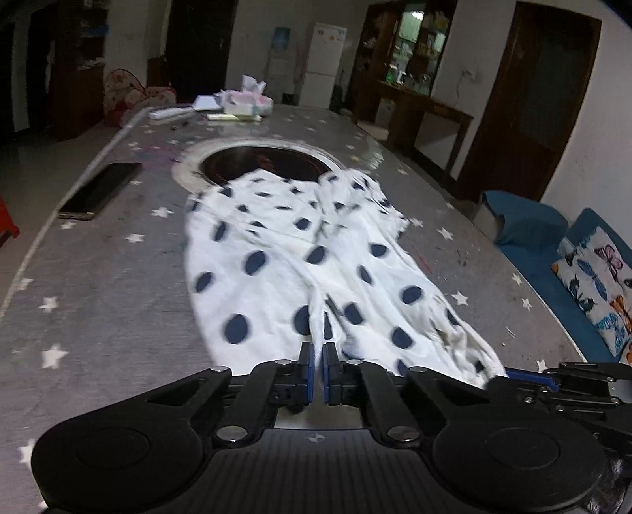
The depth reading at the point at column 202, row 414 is 7 centimeters.
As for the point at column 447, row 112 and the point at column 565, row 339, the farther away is the point at column 447, row 112.
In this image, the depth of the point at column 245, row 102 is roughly 65 centimeters.
